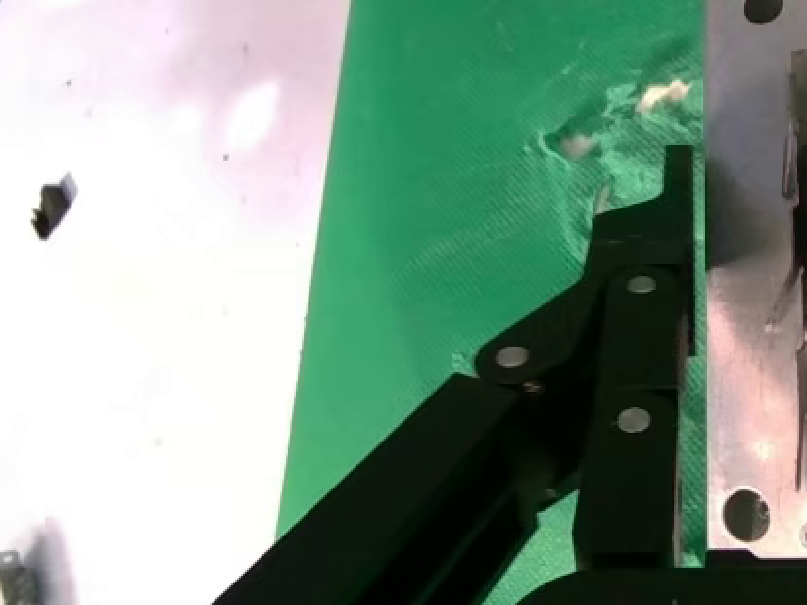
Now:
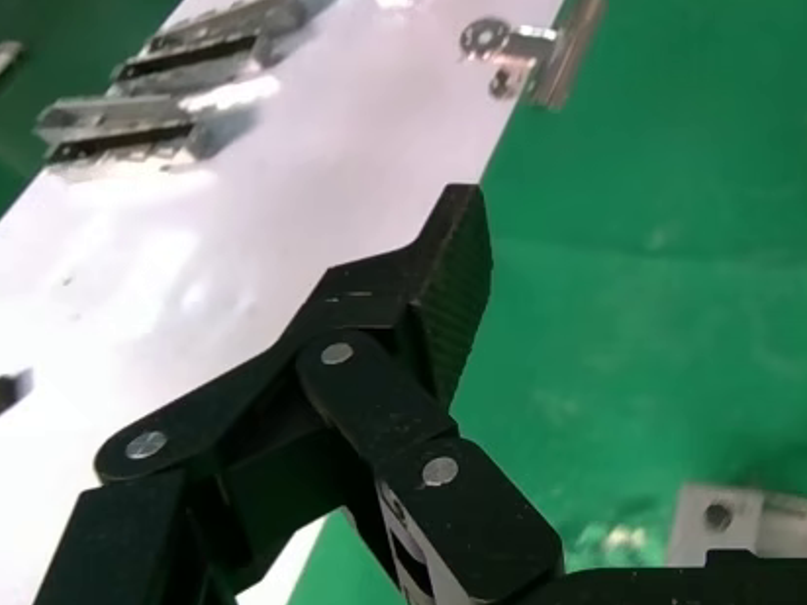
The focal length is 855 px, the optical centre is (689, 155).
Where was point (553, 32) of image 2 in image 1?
out of view
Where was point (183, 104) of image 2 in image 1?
out of view
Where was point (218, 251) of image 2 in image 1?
[194, 3]
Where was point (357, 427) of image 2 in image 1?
on the gripper
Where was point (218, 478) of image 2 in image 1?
on the gripper
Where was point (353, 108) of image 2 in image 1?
out of view
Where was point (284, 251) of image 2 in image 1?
out of view
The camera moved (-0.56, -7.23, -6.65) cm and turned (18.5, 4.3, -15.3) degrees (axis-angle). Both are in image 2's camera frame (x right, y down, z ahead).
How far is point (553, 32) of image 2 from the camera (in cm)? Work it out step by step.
Match in image 1: out of view, so can't triangulate
Depth ≈ 41.7 cm
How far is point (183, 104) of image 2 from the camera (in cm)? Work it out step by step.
Match in image 1: out of view, so can't triangulate
Depth ≈ 66.6 cm
